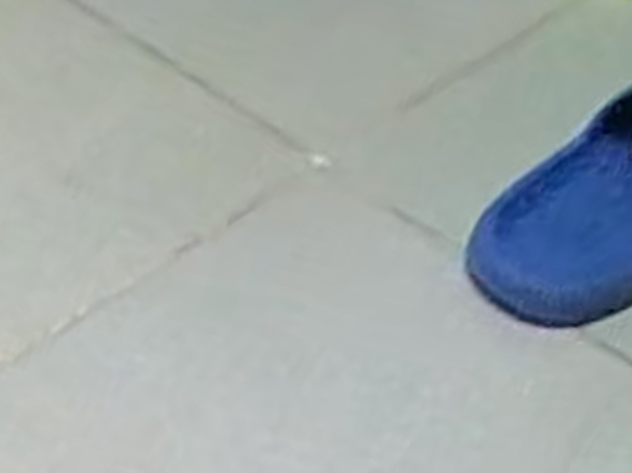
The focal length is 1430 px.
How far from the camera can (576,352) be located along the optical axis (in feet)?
2.414

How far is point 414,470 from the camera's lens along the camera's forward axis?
67.2cm

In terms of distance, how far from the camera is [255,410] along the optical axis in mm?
689

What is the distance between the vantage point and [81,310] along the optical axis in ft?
2.402

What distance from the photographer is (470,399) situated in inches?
27.84

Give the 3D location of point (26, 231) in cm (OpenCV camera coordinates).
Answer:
(-16.0, -0.3, 78.9)

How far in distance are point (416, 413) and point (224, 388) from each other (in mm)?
94

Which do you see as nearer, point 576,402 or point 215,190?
point 576,402

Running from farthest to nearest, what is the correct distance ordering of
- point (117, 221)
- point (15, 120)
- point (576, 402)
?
1. point (15, 120)
2. point (117, 221)
3. point (576, 402)

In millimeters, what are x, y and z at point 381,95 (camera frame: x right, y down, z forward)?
(44, -96, 973)

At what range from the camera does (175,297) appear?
29.17 inches

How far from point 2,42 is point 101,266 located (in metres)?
0.231

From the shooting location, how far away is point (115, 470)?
0.661 metres

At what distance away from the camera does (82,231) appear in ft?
2.582

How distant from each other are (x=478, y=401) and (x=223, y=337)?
0.131 meters

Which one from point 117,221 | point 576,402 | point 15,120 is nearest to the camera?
point 576,402

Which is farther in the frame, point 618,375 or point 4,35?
point 4,35

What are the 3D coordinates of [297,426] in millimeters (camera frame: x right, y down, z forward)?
(-9, 91, 683)

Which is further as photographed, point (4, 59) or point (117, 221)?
point (4, 59)

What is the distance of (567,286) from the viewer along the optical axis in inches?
29.91

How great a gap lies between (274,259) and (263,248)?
0.011 m

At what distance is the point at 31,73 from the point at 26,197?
0.120 m

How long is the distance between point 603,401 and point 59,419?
0.266m
